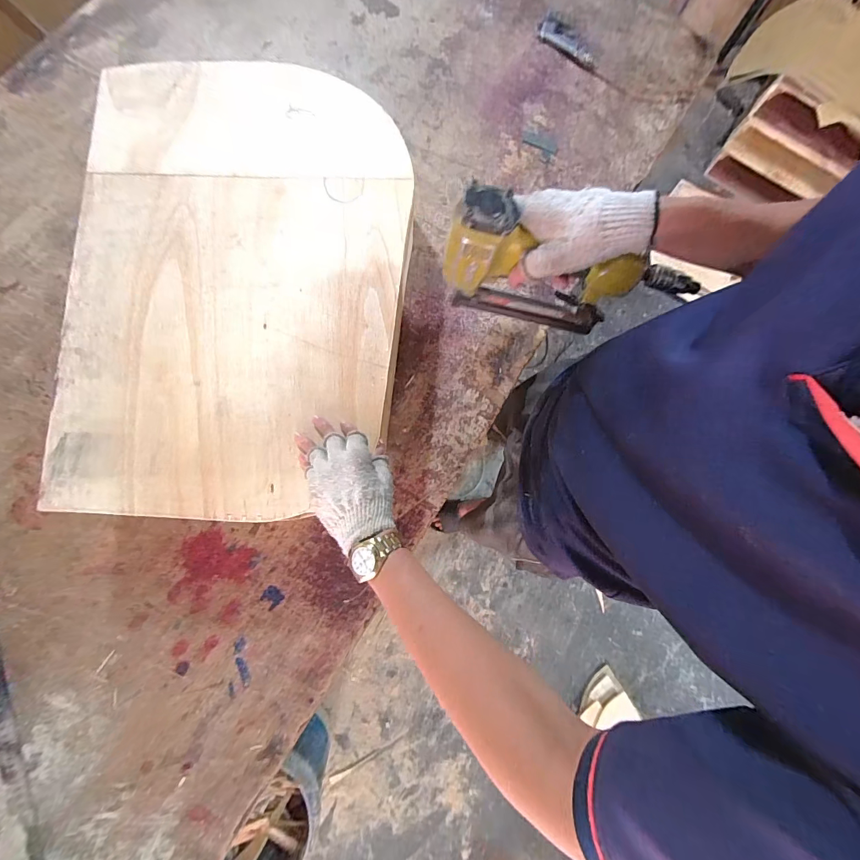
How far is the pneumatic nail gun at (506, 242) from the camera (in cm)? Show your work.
Opposite edges: (448, 235), (698, 293)
Real span ≈ 28.2 cm
Span in pixels = √((698 − 448)² + (293 − 235)²) = 257 px
Focal length ≈ 390 px
Distance from the camera = focal length × real span / span in pixels = 390 × 28.2 / 257 = 42.8 cm
